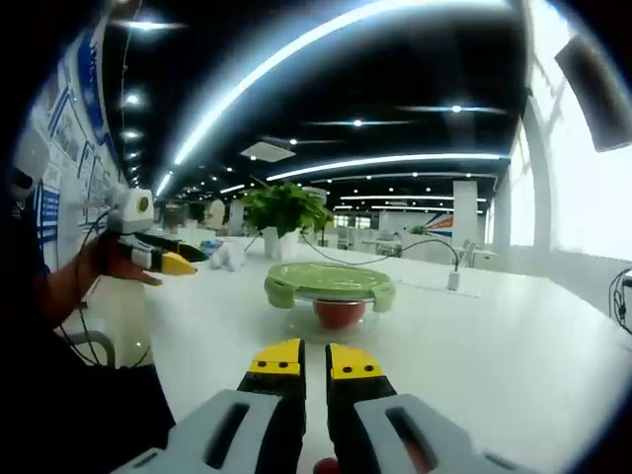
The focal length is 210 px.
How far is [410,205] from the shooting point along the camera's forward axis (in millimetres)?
5017

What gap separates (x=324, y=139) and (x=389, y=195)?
2.263m

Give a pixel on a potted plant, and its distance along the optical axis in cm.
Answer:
[284,212], 74.5 cm

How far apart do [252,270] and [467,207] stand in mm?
5299

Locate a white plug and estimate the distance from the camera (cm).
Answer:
(452,278), 48.0 cm

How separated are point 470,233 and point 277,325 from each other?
5.235 metres

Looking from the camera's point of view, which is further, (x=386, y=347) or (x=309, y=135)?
(x=309, y=135)

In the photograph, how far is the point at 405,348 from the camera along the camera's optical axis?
22.0cm

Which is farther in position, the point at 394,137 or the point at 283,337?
the point at 394,137

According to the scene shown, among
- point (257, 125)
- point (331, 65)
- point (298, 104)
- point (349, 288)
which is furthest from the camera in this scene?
point (257, 125)

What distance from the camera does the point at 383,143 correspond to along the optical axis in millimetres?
3741

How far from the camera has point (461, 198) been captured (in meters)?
4.369

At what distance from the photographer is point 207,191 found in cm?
515.4

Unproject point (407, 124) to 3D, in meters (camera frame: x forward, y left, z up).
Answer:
(3.002, -1.392, 2.074)

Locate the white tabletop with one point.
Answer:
(513, 355)

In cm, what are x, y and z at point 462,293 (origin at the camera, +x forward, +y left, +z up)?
(45.0, -35.2, -12.8)

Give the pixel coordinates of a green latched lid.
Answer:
(329,280)

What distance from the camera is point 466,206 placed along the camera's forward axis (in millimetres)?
4284

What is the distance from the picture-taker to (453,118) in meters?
2.490

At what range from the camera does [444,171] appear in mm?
4255

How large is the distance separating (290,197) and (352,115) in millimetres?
3051

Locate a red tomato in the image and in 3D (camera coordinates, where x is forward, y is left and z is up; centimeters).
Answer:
(339, 313), at (26.1, -1.6, -9.0)
